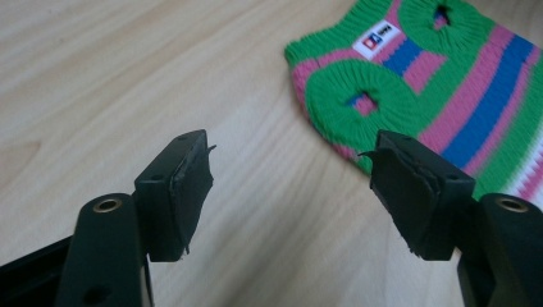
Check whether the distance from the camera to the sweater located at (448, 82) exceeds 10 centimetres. yes
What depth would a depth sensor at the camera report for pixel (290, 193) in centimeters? 13.6 centimetres
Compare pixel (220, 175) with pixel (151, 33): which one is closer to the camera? pixel (220, 175)
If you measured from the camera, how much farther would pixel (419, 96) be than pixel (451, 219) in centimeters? 9.1 centimetres
